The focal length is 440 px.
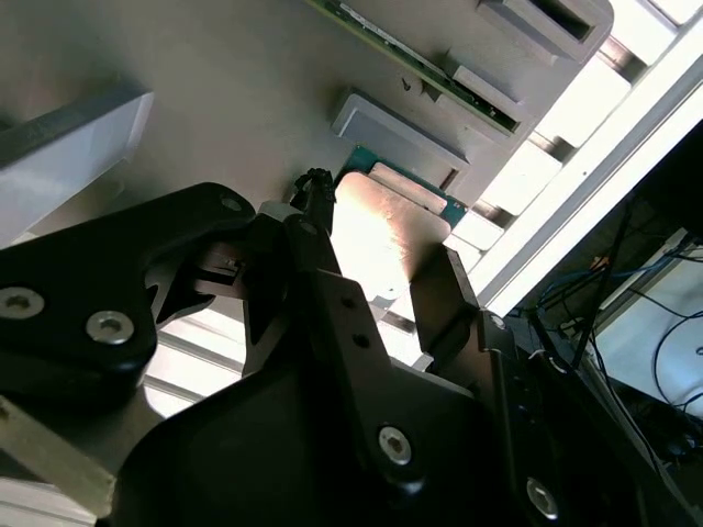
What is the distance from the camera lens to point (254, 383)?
2.90 inches

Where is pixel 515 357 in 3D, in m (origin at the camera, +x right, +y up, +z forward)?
(0.041, -0.024, 0.108)

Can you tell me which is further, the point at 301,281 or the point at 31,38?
the point at 31,38

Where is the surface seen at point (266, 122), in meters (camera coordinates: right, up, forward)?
(-0.035, 0.057, 0.179)

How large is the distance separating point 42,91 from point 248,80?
3.30 inches

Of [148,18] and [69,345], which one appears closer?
[69,345]

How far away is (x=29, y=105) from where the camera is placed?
175mm

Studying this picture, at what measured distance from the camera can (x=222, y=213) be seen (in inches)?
4.24

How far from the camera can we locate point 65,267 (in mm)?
73

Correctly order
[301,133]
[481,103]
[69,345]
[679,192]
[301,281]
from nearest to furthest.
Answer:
[69,345], [301,281], [481,103], [301,133], [679,192]

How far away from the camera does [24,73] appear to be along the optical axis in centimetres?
16.9

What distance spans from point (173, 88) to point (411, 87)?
95 millimetres

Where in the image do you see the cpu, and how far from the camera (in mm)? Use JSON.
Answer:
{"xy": [388, 226], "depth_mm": 149}

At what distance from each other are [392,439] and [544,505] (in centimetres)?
2.6

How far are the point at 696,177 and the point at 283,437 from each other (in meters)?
1.131

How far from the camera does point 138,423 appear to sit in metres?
0.067

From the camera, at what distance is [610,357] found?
123.5cm

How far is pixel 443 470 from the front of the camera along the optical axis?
0.234ft
